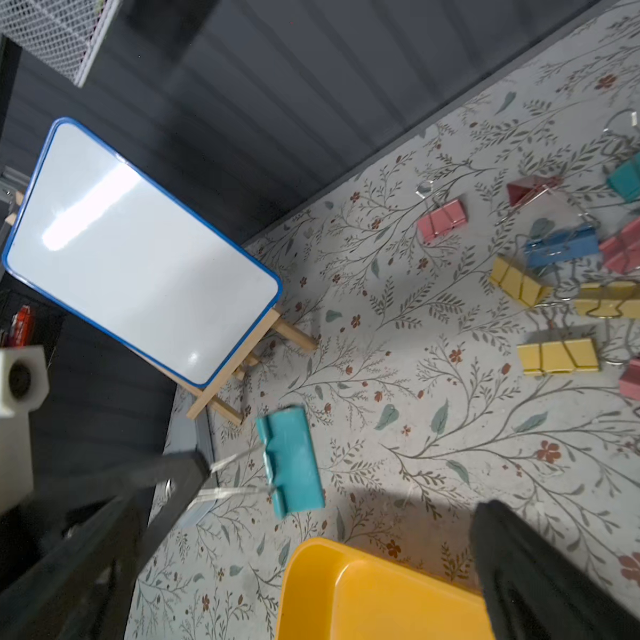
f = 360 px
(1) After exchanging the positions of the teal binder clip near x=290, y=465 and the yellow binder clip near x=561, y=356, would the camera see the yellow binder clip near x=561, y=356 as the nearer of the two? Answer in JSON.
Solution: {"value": "yes"}
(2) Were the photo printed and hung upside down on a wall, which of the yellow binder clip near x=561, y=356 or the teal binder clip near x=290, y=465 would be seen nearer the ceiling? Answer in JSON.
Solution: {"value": "the teal binder clip"}
